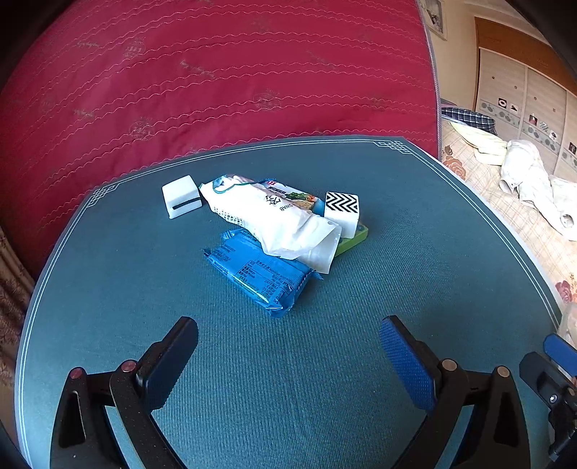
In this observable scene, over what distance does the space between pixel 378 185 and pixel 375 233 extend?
0.108 meters

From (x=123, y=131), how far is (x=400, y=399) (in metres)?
0.619

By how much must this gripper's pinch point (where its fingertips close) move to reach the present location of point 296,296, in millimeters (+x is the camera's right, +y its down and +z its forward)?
(6, -4, 23)

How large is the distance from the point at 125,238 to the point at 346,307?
0.266 meters

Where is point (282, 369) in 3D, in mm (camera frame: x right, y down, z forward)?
(-4, 78, 133)

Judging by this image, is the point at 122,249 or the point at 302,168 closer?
the point at 122,249

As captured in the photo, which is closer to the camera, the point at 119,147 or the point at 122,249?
the point at 122,249

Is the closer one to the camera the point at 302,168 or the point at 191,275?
the point at 191,275

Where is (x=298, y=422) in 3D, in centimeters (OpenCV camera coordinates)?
(0.6, 10.4, 10.7)

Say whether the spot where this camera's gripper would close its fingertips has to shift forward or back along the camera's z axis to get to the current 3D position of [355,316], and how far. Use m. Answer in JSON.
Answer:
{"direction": "forward", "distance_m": 0.027}

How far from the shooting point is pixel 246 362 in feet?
0.447

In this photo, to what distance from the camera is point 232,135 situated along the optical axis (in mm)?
426

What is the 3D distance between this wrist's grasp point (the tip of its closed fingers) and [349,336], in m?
0.054

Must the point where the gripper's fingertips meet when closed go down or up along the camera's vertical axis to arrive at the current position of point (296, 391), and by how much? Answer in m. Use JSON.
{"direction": "down", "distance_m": 0.054}

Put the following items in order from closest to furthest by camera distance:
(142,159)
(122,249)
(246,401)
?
(246,401)
(122,249)
(142,159)

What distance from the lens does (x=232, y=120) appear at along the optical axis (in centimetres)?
40.7

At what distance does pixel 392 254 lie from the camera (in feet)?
0.652

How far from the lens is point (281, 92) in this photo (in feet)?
1.293

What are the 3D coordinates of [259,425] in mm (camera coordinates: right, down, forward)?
(-18, 106, 106)

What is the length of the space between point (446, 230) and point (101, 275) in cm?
41.5

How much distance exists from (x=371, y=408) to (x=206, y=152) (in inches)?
18.13

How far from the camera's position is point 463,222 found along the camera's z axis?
232mm

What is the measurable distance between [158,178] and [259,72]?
30.5cm

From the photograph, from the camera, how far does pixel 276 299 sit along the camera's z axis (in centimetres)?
14.8

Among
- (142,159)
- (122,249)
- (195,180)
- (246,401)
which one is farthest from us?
(142,159)

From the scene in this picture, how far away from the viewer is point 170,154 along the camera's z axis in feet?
1.357

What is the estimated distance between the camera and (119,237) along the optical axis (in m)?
0.228
